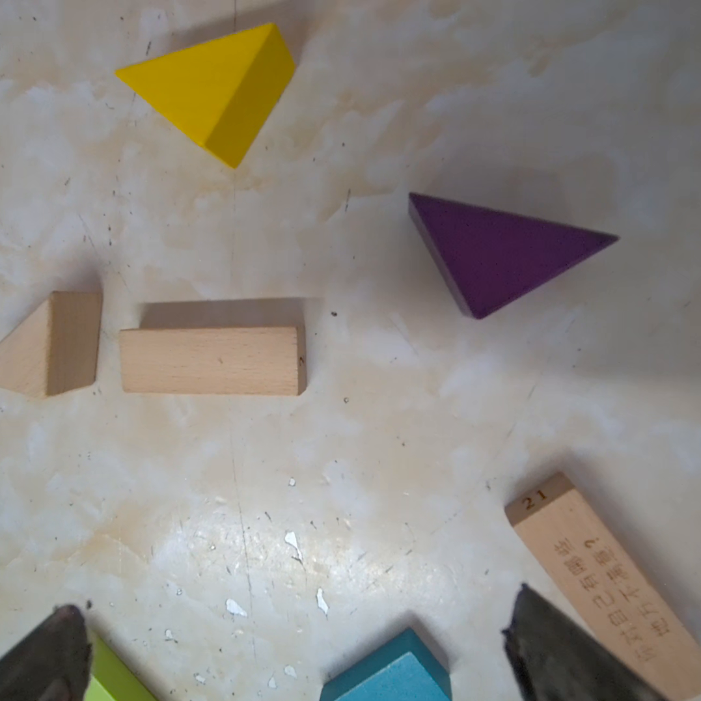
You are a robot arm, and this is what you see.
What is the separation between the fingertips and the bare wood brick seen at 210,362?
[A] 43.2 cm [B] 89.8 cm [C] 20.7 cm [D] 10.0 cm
[D] 10.0 cm
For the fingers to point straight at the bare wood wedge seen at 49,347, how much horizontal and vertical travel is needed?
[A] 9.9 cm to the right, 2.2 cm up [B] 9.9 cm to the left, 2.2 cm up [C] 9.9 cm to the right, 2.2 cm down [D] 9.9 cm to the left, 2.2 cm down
[B] 9.9 cm to the left, 2.2 cm up
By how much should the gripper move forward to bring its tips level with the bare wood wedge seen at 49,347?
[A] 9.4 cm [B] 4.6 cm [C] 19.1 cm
[A] 9.4 cm
